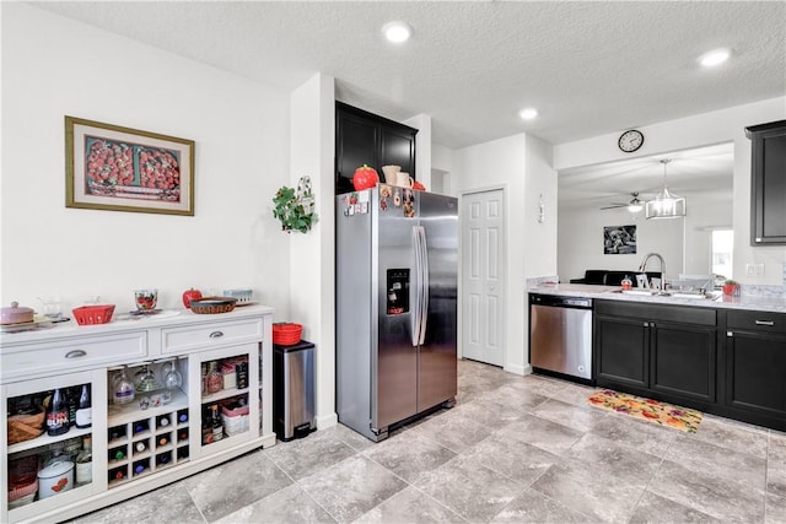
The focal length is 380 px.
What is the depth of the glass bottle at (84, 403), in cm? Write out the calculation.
Edges: (83, 384), (83, 428)
Real span: about 22.6 cm
Span in pixels = 428 - 384 = 44 px
Distance from the camera = focal length * real span / span in pixels = 380 * 22.6 / 44 = 195.2 cm
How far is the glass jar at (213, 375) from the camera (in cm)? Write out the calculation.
Edges: (212, 360), (214, 393)
Real span: about 21.1 cm
Span in pixels = sqrt((214 - 212)^2 + (393 - 360)^2) = 33 px
Distance from the camera = focal length * real span / span in pixels = 380 * 21.1 / 33 = 243.0 cm
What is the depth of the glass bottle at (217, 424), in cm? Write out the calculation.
Edges: (215, 404), (218, 441)
Real span: about 24.3 cm
Span in pixels = sqrt((218 - 215)^2 + (441 - 404)^2) = 37 px
Distance from the camera = focal length * real span / span in pixels = 380 * 24.3 / 37 = 249.6 cm
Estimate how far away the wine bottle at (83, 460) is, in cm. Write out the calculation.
Edges: (83, 437), (83, 484)
Real span: about 24.8 cm
Span in pixels = 484 - 437 = 47 px
Distance from the camera = focal length * real span / span in pixels = 380 * 24.8 / 47 = 200.5 cm
